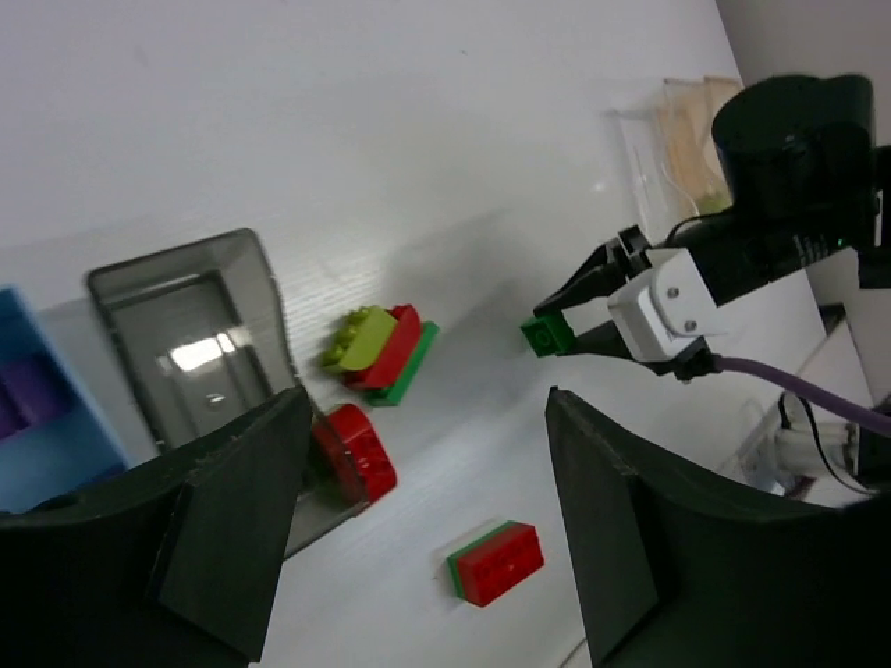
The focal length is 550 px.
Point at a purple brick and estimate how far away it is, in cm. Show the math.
Location: (38, 393)
Edges: (19, 359), (53, 417)
Size in the image = sqrt((53 - 19)^2 + (417 - 359)^2) = 67 px
Real size: about 3.0 cm
Distance = focal length * real size / size in the image = 550 * 3.0 / 67 = 24.6 cm
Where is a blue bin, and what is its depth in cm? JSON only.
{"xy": [60, 446], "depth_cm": 27.0}
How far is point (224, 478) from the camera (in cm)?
9.7
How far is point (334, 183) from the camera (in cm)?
38.0
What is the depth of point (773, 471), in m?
0.651
